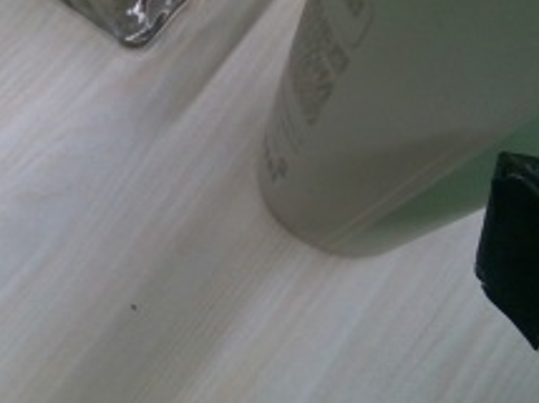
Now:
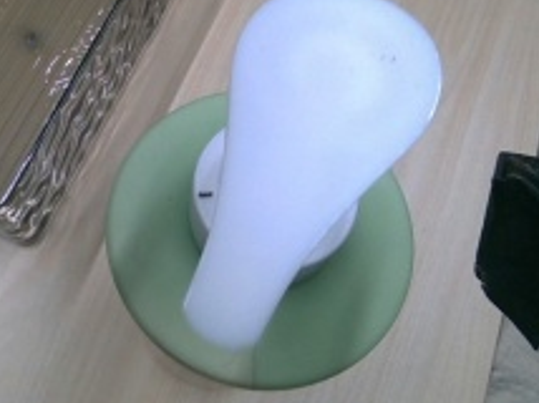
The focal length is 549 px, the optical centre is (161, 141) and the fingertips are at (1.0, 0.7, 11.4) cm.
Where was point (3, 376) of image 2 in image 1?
[79, 182]
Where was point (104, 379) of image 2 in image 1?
[199, 211]
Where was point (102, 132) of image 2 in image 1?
out of view
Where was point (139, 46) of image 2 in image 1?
out of view
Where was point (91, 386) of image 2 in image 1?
[182, 216]
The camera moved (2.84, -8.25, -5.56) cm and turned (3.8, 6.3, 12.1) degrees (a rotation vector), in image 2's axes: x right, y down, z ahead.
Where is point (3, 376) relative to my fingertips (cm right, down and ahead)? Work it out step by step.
Match in image 1: (79, 182)
Lens distortion: small
Corrected for the turn = (79, 182) rotated by (-3.8, -6.3, -12.1) degrees = (30, 243)
Parallax in y = 243 − 376 = -133 px
Pixels from centre = 243 − 141 = 102 px
Depth = (focal length × move down − pixels from centre × move ahead) / parallax = (549 × (-8.25) − 102 × (-5.56)) / (-133) = (-4529.25 − (-567.12)) / (-133) = -3962.13 / (-133) = 29.8 cm
Right of the camera = (x − centre x) × depth / focal length = (3 − 161) × 29.8 / 549 = -8.6 cm
Down from the camera = (y − centre y) × depth / focal length = (376 − 141) × 29.8 / 549 = 12.8 cm
From the fingertips = (right, down, depth) − fingertips = (-8.6, 12.8, 29.8) − (1.0, 0.7, 11.4) = (-9.6, 12.1, 18.4) cm
Is that point where the fingertips would close? no
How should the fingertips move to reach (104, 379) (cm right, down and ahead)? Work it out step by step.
Match in image 1: (199, 211)
Lens distortion: small
Corrected for the turn = (199, 211) rotated by (-3.8, -6.3, -12.1) degrees = (157, 245)
Parallax in y = 245 − 379 = -134 px
Pixels from centre = 245 − 141 = 104 px
Depth = (focal length × move down − pixels from centre × move ahead) / parallax = (549 × (-8.25) − 104 × (-5.56)) / (-134) = (-4529.25 − (-578.24)) / (-134) = -3951.01 / (-134) = 29.5 cm
Right of the camera = (x − centre x) × depth / focal length = (104 − 161) × 29.5 / 549 = -3.1 cm
Down from the camera = (y − centre y) × depth / focal length = (379 − 141) × 29.5 / 549 = 12.8 cm
From the fingertips = (right, down, depth) − fingertips = (-3.1, 12.8, 29.5) − (1.0, 0.7, 11.4) = (-4.1, 12.1, 18.1) cm
Is that point where the fingertips would close? no
